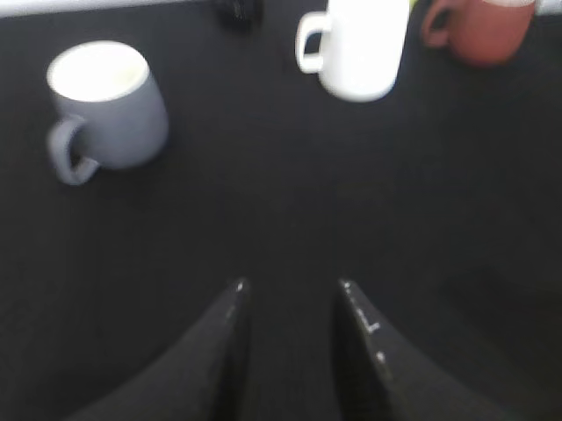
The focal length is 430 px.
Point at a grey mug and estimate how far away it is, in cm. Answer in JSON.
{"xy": [105, 110], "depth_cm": 34.2}
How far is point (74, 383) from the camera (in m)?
0.267
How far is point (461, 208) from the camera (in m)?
0.365
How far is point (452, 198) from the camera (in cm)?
37.2
